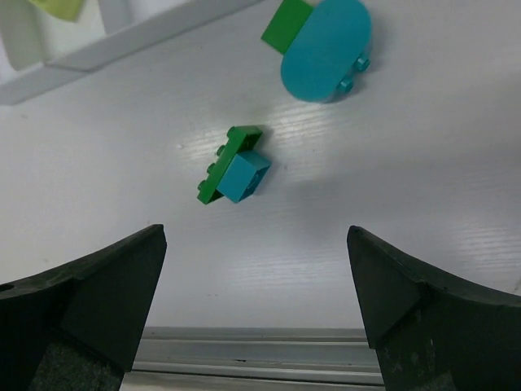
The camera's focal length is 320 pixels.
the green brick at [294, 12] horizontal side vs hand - right
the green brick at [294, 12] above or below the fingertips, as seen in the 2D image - above
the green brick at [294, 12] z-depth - 7.4 inches
